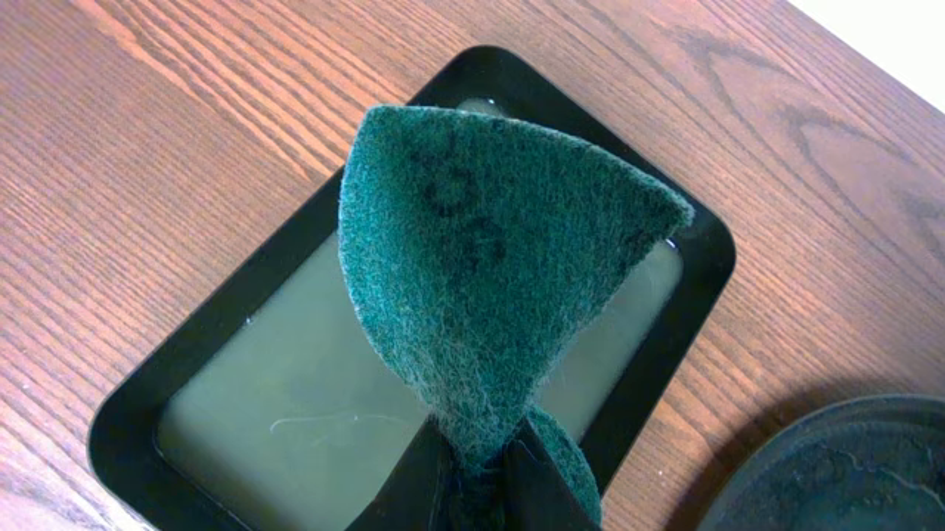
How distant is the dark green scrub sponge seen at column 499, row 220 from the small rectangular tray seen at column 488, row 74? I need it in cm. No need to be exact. 22
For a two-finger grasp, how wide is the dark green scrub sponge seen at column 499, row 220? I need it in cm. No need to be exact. 5
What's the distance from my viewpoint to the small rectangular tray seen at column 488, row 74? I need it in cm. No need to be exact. 28
